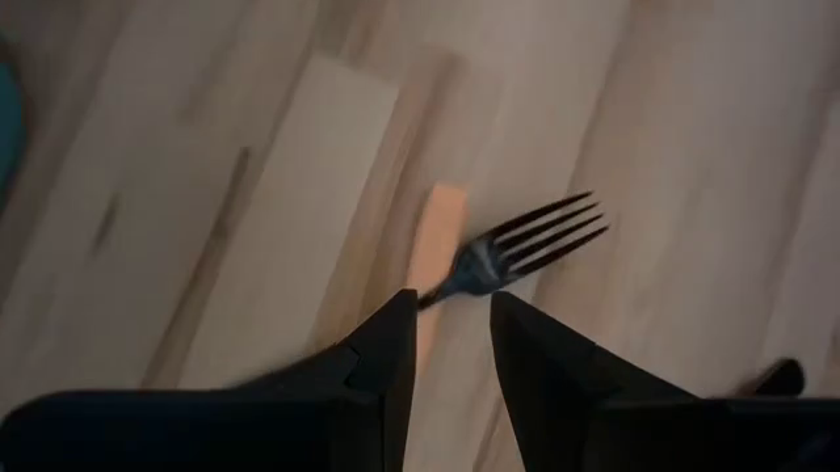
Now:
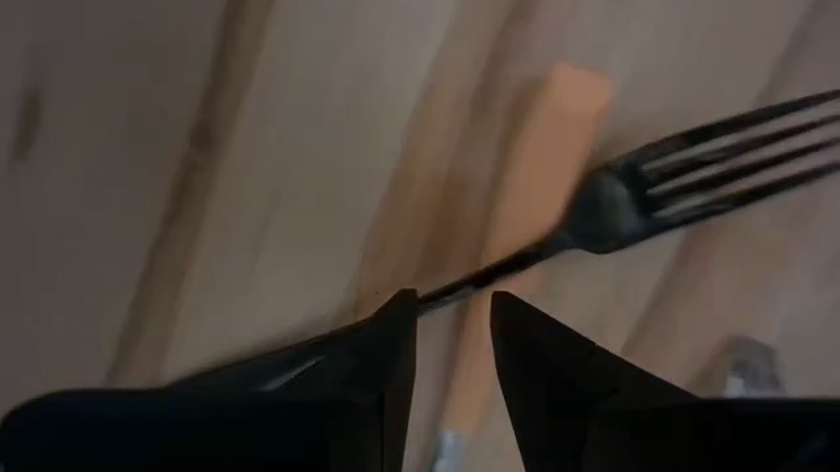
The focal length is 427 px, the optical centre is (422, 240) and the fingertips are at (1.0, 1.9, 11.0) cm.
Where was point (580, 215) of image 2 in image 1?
[462, 270]
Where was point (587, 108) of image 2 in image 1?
[457, 205]
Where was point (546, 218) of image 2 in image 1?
[440, 274]
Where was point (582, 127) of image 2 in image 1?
[455, 218]
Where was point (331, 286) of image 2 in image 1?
[302, 323]
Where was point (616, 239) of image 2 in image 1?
[486, 284]
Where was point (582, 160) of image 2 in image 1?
[457, 237]
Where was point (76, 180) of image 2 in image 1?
[133, 259]
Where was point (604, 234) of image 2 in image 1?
[478, 281]
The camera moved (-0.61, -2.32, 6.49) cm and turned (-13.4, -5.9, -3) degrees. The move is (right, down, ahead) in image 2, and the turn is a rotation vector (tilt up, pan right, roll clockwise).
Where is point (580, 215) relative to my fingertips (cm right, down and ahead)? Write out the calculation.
In image 1: (462, 270)
Lens distortion: small
Corrected for the turn = (462, 270) rotated by (13.4, 5.9, 3) degrees = (509, 172)
Shift in x = 509 - 580 = -71 px
Pixels from centre = 509 - 422 = 87 px
Depth = (focal length * move right - pixels from centre * move ahead) / shift = (427 * (-0.61) - 87 * 6.49) / (-71) = (-260.47 - 564.63) / (-71) = -825.1 / (-71) = 11.6 cm
Right of the camera = (x - centre x) * depth / focal length = (580 - 422) * 11.6 / 427 = 4.3 cm
Down from the camera = (y - centre y) * depth / focal length = (215 - 240) * 11.6 / 427 = -0.7 cm
Offset = (right, down, depth) - fingertips = (4.3, -0.7, 11.6) - (1.0, 1.9, 11.0) = (3.3, -2.6, 0.6) cm
Is that point where the fingertips would close? no
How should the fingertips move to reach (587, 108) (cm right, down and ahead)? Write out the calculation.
In image 1: (457, 205)
Lens distortion: small
Corrected for the turn = (457, 205) rotated by (13.4, 5.9, 3) degrees = (509, 102)
Shift in x = 509 - 587 = -78 px
Pixels from centre = 509 - 422 = 87 px
Depth = (focal length * move right - pixels from centre * move ahead) / shift = (427 * (-0.61) - 87 * 6.49) / (-78) = (-260.47 - 564.63) / (-78) = -825.1 / (-78) = 10.6 cm
Right of the camera = (x - centre x) * depth / focal length = (587 - 422) * 10.6 / 427 = 4.1 cm
Down from the camera = (y - centre y) * depth / focal length = (108 - 240) * 10.6 / 427 = -3.3 cm
Offset = (right, down, depth) - fingertips = (4.1, -3.3, 10.6) - (1.0, 1.9, 11.0) = (3.1, -5.2, -0.4) cm
Is that point where the fingertips would close? no
